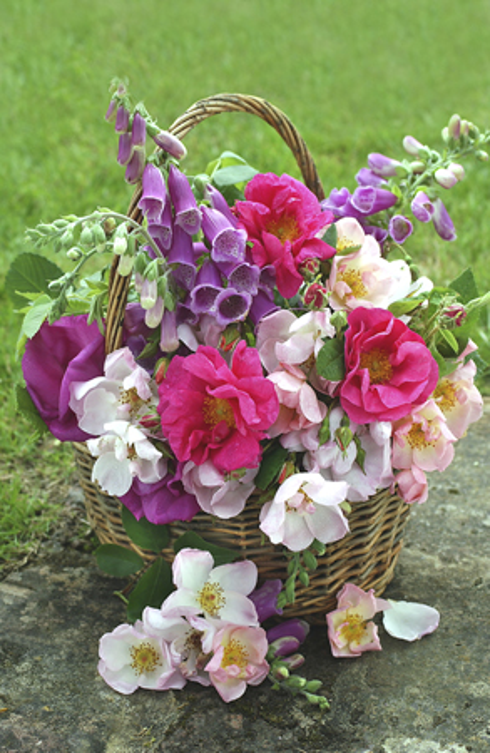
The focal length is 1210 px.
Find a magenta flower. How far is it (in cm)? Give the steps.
Pixel: (218, 407)
Opposite edges: (204, 347), (229, 471)
Size in pixels = √((229 − 204)² + (471 − 347)²) = 126 px
Real size ≈ 7.6 cm
Distance = focal length × real size ÷ size in pixels = 1210 × 7.6 ÷ 126 = 73.0 cm
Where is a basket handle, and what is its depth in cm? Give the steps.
Pixel: (179, 131)
Opposite edges: (106, 352), (270, 104)
Size in pixels = √((270 − 106)² + (352 − 104)²) = 297 px
Real size ≈ 19.9 cm
Distance = focal length × real size ÷ size in pixels = 1210 × 19.9 ÷ 297 = 81.1 cm
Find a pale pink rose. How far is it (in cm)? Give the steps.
Pixel: (211, 589)
Opposite edges: (174, 579), (253, 604)
Size in pixels = √((253 − 174)² + (604 − 579)²) = 83 px
Real size ≈ 5.2 cm
Distance = focal length × real size ÷ size in pixels = 1210 × 5.2 ÷ 83 = 75.8 cm
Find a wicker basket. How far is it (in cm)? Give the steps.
Pixel: (245, 531)
Opposite edges: (184, 114), (310, 621)
Size in pixels = √((310 − 184)² + (621 − 114)²) = 522 px
Real size ≈ 35.3 cm
Distance = focal length × real size ÷ size in pixels = 1210 × 35.3 ÷ 522 = 81.8 cm
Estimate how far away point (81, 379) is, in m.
0.779
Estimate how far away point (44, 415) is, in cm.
80.3
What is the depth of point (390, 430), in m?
0.754
